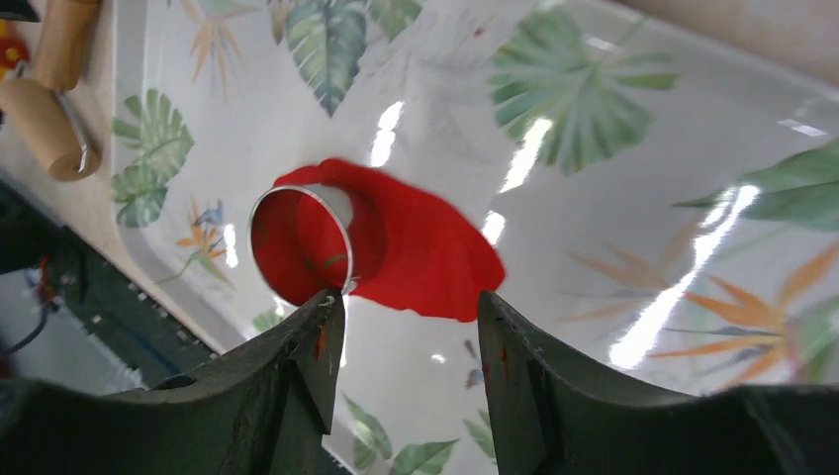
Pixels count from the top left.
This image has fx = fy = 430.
To be level with the leaf-print tray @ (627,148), the gripper must still advance 62 millimeters.
The TCP must translate sideways to align with the leaf-print tray, by 90 millimeters to the right.
